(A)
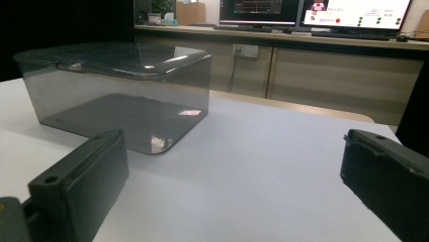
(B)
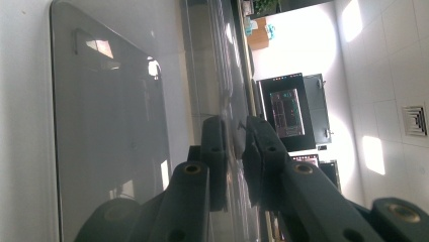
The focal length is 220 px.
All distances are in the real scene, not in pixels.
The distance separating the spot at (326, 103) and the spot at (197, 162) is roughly 4.2m.
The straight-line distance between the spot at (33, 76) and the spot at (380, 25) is 3.7m.
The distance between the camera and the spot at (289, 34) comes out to 3.9m.
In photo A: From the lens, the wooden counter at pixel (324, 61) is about 1.3m away.
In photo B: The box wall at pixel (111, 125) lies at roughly 0.2m from the camera.
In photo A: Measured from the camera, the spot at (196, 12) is 3.7m away.
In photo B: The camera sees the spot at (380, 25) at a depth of 2.8m.
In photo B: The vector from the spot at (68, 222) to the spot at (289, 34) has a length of 4.3m.
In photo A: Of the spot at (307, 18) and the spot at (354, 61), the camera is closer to the spot at (354, 61).
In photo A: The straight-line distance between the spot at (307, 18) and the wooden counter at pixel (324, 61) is 0.4m.
